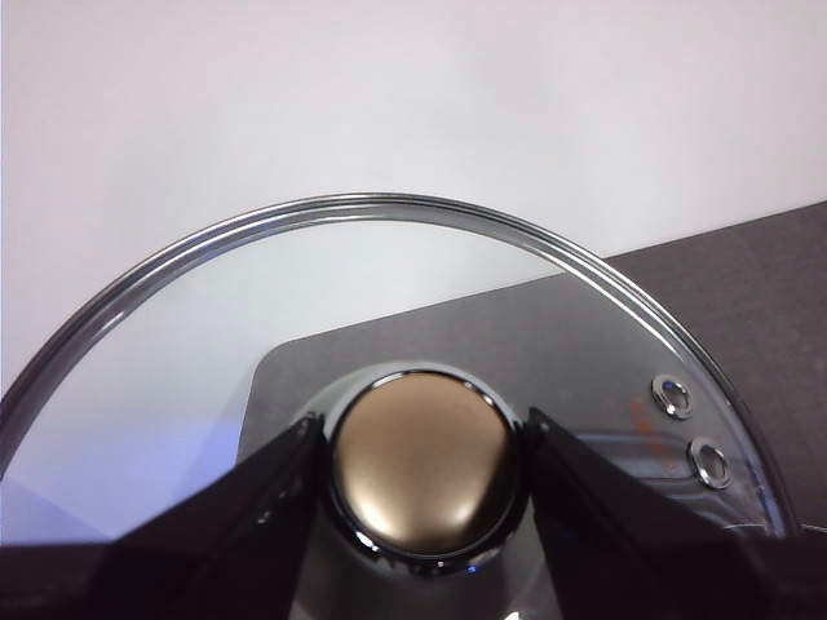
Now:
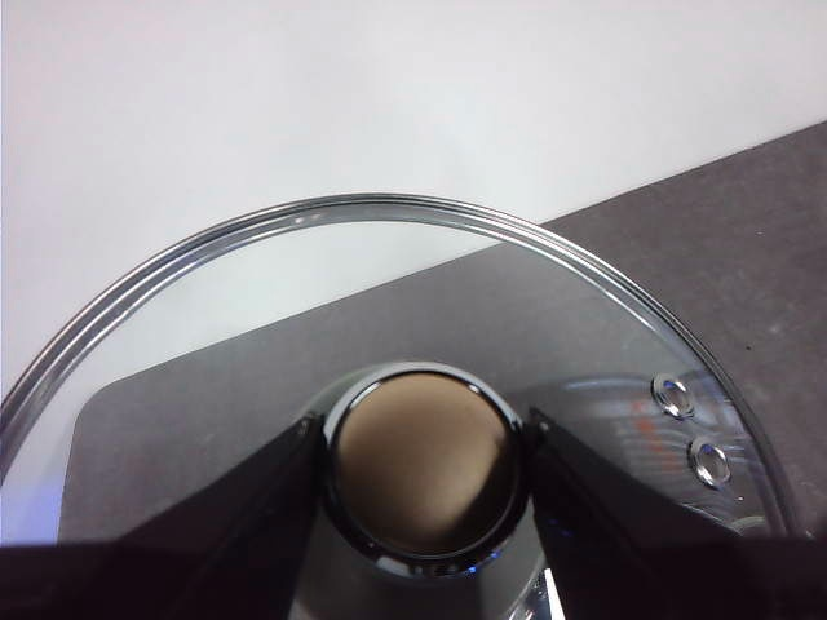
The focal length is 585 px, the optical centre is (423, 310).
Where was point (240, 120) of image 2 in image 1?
[429, 112]
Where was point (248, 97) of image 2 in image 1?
[438, 90]
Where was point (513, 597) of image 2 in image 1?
hidden
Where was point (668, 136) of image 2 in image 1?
out of view
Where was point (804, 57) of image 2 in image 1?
out of view
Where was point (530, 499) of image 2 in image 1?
on the gripper
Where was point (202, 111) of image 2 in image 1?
[396, 103]
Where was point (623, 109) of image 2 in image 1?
out of view
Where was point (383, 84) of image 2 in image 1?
[568, 78]
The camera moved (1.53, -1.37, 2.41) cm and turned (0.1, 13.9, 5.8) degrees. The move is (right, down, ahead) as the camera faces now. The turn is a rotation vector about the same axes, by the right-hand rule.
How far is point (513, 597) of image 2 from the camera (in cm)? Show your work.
In image 1: hidden, so can't triangulate
Estimated depth ≈ 16.6 cm
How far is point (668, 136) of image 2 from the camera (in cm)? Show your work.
In image 1: out of view, so can't triangulate
Estimated depth ≈ 74.9 cm
